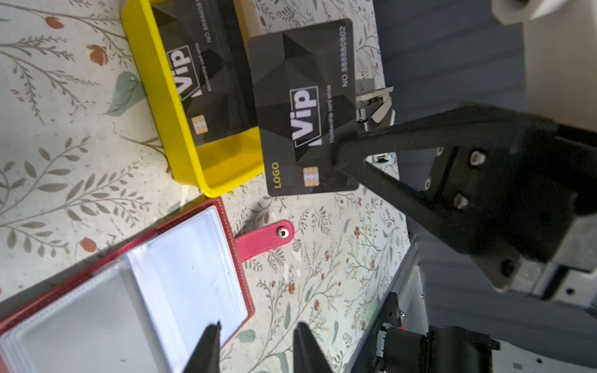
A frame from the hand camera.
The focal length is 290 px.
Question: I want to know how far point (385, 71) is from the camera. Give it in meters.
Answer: Approx. 0.662m.

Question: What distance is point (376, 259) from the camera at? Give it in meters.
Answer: Approx. 0.516m.

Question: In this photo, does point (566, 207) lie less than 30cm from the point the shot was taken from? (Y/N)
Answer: Y.

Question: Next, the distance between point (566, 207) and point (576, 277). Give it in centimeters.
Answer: Approx. 2.3cm.

